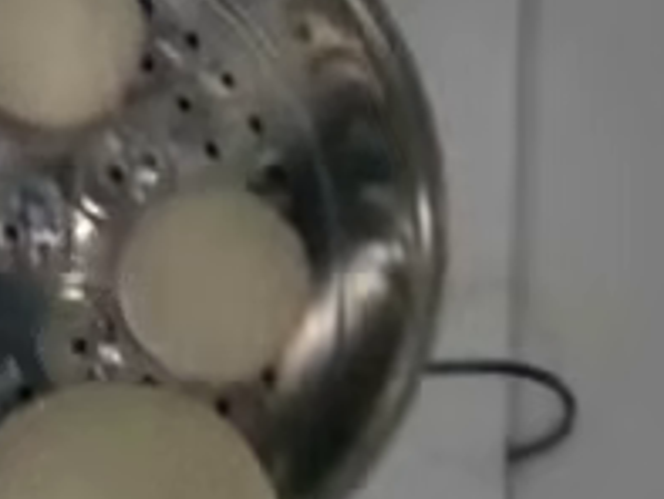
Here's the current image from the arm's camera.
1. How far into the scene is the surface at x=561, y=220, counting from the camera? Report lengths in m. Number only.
0.716
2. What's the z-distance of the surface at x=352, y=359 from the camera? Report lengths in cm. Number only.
41.7
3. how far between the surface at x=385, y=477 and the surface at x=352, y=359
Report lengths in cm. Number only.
22.7
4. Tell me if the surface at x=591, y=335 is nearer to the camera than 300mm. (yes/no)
No
